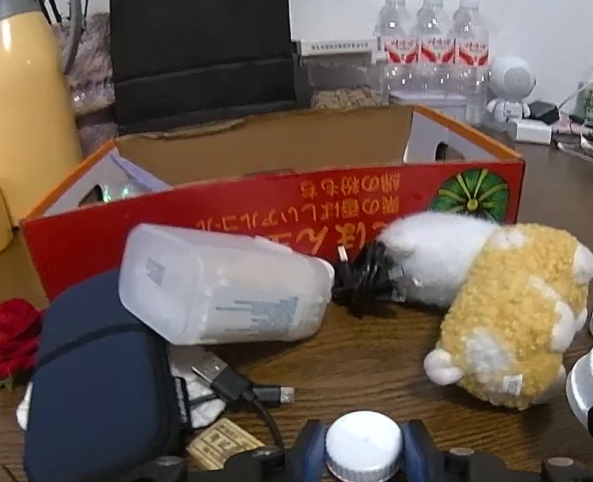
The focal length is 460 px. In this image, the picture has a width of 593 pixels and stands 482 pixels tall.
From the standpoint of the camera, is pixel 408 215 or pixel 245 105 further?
pixel 245 105

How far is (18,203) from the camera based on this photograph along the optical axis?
0.462m

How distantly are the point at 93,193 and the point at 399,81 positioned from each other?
49.0 cm

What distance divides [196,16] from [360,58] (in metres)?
0.230

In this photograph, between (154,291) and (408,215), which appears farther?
(408,215)

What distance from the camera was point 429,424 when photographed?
0.173m

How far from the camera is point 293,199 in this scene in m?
0.265

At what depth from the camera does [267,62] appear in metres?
0.589

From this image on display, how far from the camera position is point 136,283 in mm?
196

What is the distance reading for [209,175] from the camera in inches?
19.08

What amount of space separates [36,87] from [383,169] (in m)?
0.421

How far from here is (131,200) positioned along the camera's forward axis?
253mm

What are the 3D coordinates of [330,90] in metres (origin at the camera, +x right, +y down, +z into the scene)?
(0.042, -0.211, 0.609)

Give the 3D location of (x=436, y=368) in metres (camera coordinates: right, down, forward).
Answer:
(0.055, 0.050, 0.168)

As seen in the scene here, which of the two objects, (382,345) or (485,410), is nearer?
(485,410)

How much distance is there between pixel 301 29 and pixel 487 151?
1.555 feet

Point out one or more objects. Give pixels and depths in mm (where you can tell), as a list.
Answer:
- translucent plastic container (223, 293): 182 mm
- small smooth white cap (364, 455): 133 mm
- USB cable (242, 391)
- navy pouch (98, 391): 164 mm

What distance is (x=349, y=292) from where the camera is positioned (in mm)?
245
